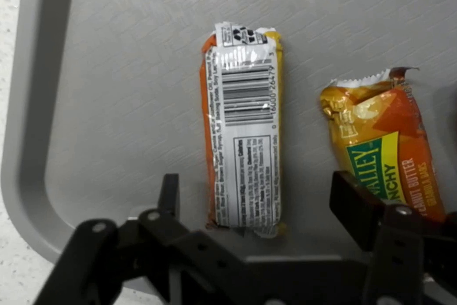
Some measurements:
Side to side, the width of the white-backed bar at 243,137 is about 39 mm.
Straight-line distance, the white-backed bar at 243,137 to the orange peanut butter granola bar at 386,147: 72 mm.
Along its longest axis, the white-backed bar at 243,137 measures 107 mm.
